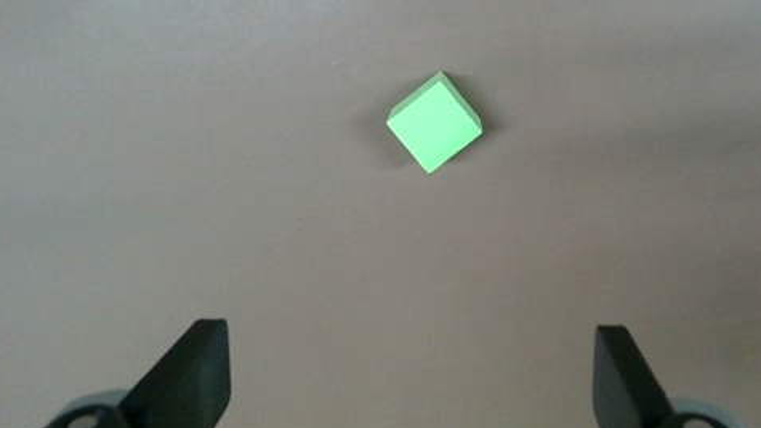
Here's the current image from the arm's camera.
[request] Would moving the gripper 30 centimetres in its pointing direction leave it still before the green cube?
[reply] Yes
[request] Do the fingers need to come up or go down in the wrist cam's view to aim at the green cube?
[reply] Up
